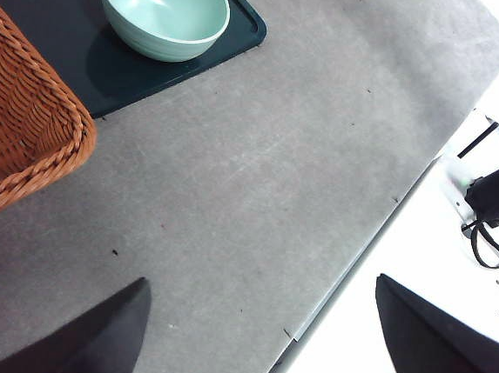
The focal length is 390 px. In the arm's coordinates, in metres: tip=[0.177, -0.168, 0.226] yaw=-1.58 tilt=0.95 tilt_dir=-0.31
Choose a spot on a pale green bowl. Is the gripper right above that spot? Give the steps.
Pale green bowl: pixel (171, 22)
Going straight down, the gripper lands at: (160, 368)
Error right in the picture ≈ -0.034 m (measured parallel to the ground, though from here the point appears right of the landing spot)
Error up in the picture ≈ 0.335 m
Picture right, in the arm's axes = (cos(yaw), sin(yaw)) = (cos(-1.58), sin(-1.58)) = (-0.009, -1.000)
Picture up, in the arm's axes = (-sin(yaw), cos(yaw)) = (1.000, -0.009)
Move = error right * picture right + error up * picture up = -0.034 * (-0.009, -1.000) + 0.335 * (1.000, -0.009) = (0.335, 0.031) m
Target = tip + move = (0.177, -0.168) + (0.335, 0.031) = (0.512, -0.137) m
Length of the move = sqrt(0.335^2 + 0.031^2) = 0.336 m
Lined up (within 0.02 m)? 0.336 >= 0.02, so no
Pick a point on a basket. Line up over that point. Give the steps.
Basket: pixel (37, 134)
Going straight down, the gripper lands at: (160, 368)
Error right in the picture ≈ -0.114 m
Error up in the picture ≈ 0.149 m
Picture right, in the arm's axes = (cos(yaw), sin(yaw)) = (cos(-1.58), sin(-1.58)) = (-0.009, -1.000)
Picture up, in the arm's axes = (-sin(yaw), cos(yaw)) = (1.000, -0.009)
Move = error right * picture right + error up * picture up = -0.114 * (-0.009, -1.000) + 0.149 * (1.000, -0.009) = (0.150, 0.113) m
Target = tip + move = (0.177, -0.168) + (0.150, 0.113) = (0.327, -0.055) m
Length of the move = sqrt(0.150^2 + 0.113^2) = 0.188 m
Lined up already (within 0.02 m)? 0.188 >= 0.02, so no
